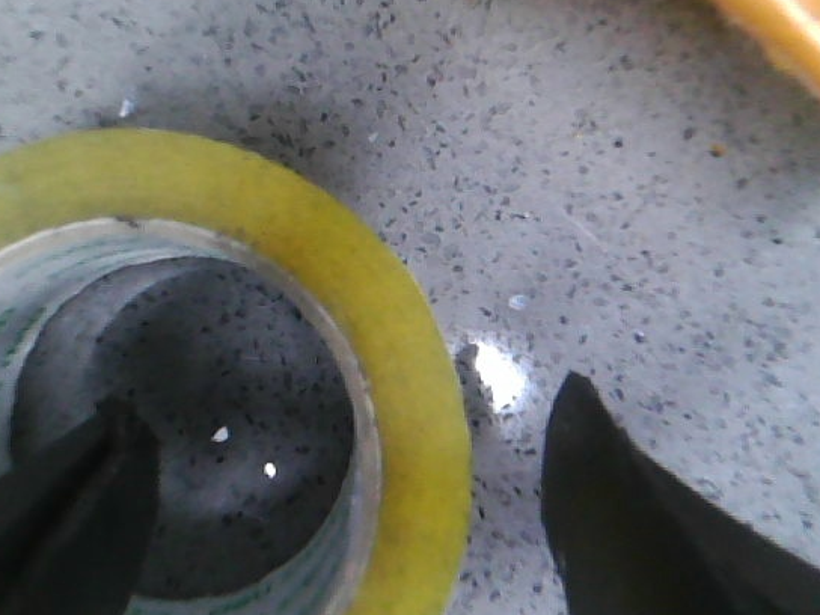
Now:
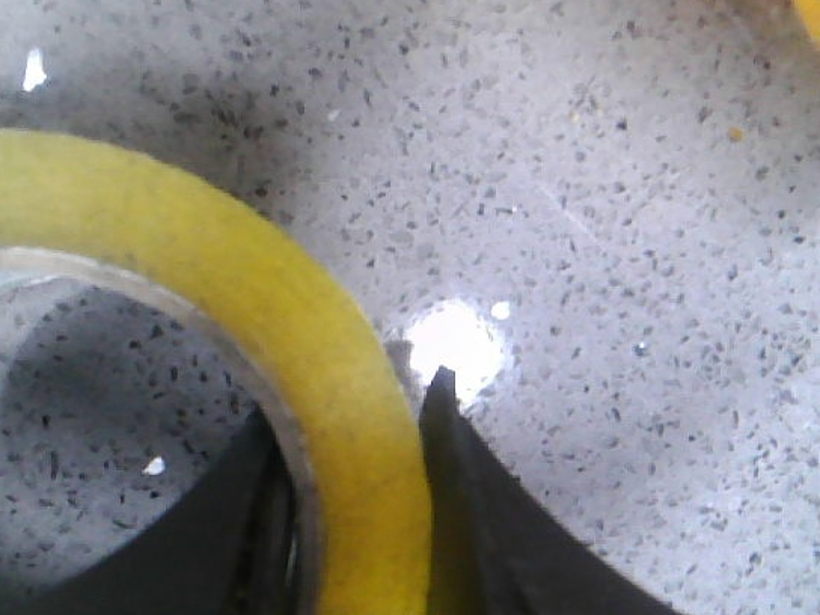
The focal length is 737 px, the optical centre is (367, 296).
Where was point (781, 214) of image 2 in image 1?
[760, 219]
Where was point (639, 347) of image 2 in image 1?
[639, 335]
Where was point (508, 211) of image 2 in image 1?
[522, 217]
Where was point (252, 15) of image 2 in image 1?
[306, 56]
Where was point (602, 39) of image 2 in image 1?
[599, 72]
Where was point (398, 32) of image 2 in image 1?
[427, 68]
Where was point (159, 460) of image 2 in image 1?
[224, 429]
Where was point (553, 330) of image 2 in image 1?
[563, 320]
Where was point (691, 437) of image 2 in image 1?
[687, 416]
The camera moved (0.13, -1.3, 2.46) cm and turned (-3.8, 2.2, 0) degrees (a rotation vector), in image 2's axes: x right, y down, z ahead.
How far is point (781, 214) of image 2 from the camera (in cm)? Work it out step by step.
In image 1: (760, 219)
Lens distortion: small
Corrected for the turn = (760, 219) rotated by (3.8, -2.2, 0) degrees = (728, 171)
Shift in x = 728 - 781 = -53 px
Pixels from centre = 728 - 367 = 361 px
Depth = (focal length × move right - pixels from centre × move ahead) / shift = (737 × 0.13 - 361 × 2.46) / (-53) = (95.81 - 888.06) / (-53) = -792.25 / (-53) = 14.9 cm
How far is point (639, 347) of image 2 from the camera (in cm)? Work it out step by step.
In image 1: (639, 335)
Lens distortion: small
Corrected for the turn = (639, 335) rotated by (3.8, -2.2, 0) degrees = (607, 286)
Shift in y = 286 - 347 = -61 px
Pixels from centre = 286 - 296 = -10 px
Depth = (focal length × move down - pixels from centre × move ahead) / shift = (737 × (-1.3) - (-10) × 2.46) / (-61) = (-958.1 - (-24.6)) / (-61) = -933.5 / (-61) = 15.3 cm
